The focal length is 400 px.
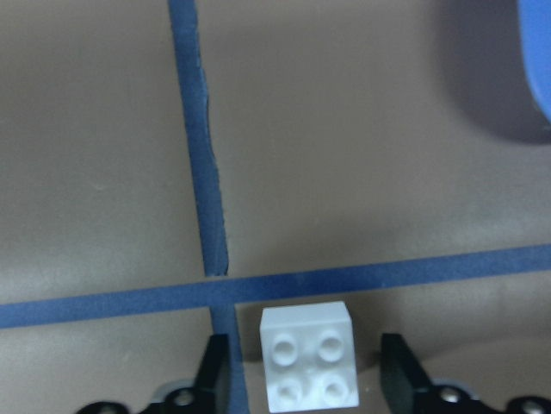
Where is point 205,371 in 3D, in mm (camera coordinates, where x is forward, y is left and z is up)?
(126, 23, -52)

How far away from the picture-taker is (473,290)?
16.4 cm

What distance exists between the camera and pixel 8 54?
0.165 metres

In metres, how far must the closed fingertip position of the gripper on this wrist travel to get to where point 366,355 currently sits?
0.027

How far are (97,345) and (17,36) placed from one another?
0.135m

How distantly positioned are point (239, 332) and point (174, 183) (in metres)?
0.069

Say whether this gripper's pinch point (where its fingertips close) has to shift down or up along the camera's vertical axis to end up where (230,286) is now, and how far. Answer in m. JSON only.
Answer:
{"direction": "up", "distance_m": 0.024}

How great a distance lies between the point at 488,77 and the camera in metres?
0.153

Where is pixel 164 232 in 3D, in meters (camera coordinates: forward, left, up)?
(0.169, 0.049, -0.011)

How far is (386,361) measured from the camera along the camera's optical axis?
0.478ft

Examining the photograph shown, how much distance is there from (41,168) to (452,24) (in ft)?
0.579

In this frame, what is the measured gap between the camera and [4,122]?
0.550 feet

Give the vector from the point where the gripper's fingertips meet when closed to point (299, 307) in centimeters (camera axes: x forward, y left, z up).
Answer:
(0.3, 0.4, 1.7)

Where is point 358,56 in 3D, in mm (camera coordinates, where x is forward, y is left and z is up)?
(157, -31, 59)

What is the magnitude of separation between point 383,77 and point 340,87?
17 millimetres

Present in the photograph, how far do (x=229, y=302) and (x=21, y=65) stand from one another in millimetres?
131

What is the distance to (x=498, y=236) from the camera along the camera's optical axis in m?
0.161

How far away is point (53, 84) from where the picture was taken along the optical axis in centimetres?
16.5

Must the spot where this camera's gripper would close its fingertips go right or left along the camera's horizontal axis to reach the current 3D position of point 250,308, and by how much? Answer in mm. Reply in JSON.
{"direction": "left", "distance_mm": 24}

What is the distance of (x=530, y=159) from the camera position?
156 millimetres

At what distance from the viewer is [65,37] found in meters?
0.163

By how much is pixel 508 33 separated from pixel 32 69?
0.625 feet
